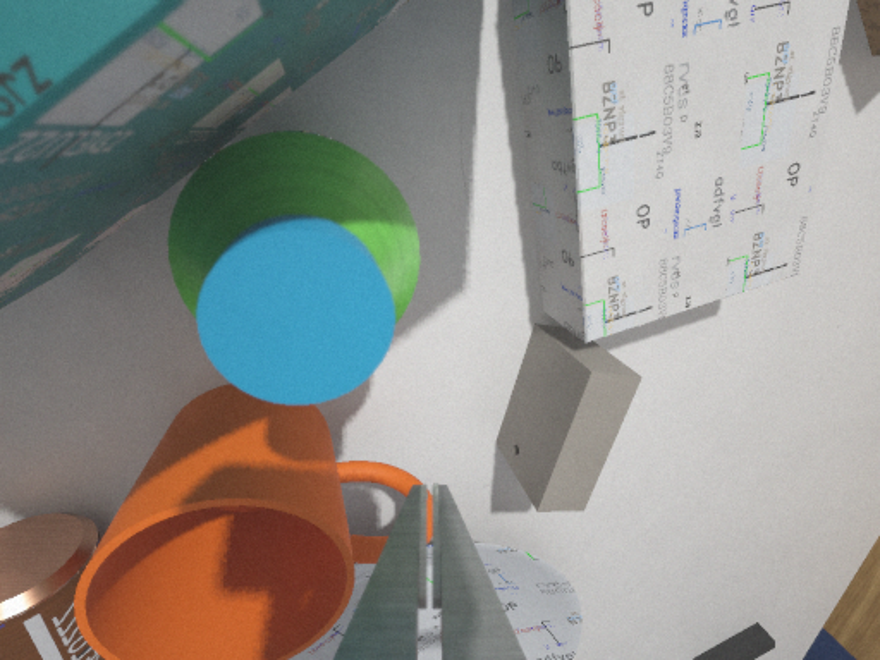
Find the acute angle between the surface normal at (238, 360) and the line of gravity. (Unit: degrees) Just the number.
0

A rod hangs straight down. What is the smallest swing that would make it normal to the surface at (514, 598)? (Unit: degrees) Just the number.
29

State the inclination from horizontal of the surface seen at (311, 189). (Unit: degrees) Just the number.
59

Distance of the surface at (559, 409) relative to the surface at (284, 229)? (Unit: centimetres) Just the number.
17

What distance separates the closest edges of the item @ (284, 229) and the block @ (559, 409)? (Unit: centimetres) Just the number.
10

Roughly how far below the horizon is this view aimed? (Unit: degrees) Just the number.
62

